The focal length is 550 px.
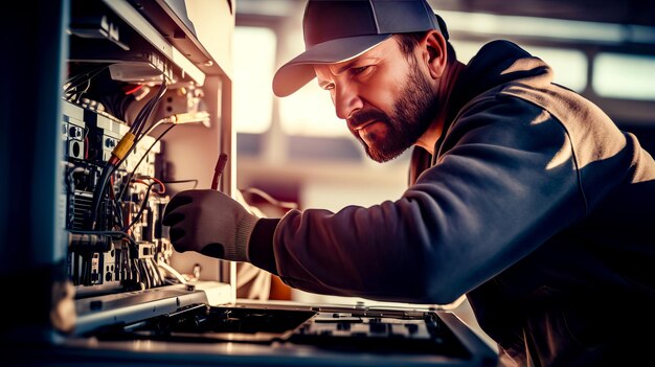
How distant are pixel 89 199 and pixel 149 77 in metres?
0.28

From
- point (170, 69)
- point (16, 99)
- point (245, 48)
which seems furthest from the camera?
point (245, 48)

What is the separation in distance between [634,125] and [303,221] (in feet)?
13.0

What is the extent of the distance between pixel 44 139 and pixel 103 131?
41 centimetres

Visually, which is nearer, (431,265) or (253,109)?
(431,265)

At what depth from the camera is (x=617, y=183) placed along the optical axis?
0.97 m

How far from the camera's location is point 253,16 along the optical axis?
11.8 ft

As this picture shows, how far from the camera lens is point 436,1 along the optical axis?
12.0 feet

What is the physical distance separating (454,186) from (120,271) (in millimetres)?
671

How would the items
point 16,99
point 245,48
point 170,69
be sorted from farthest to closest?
1. point 245,48
2. point 170,69
3. point 16,99

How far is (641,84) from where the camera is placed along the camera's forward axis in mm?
4062

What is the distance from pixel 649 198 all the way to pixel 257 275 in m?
1.04

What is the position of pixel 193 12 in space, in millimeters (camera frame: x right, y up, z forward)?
(-257, 328, 1044)

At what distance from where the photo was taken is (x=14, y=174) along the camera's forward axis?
2.06ft

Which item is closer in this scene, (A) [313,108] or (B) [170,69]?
(B) [170,69]

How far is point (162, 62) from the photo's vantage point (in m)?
1.06

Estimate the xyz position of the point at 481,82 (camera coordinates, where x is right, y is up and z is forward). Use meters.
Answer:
(0.30, 0.19, 1.05)

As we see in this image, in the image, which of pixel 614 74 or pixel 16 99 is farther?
pixel 614 74

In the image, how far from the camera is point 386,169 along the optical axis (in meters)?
3.88

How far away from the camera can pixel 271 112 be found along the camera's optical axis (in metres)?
3.72

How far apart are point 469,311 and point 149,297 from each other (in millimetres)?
3525

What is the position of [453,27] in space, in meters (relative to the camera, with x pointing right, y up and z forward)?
(0.85, 1.05, 3.69)

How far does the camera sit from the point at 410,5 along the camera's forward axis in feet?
4.02
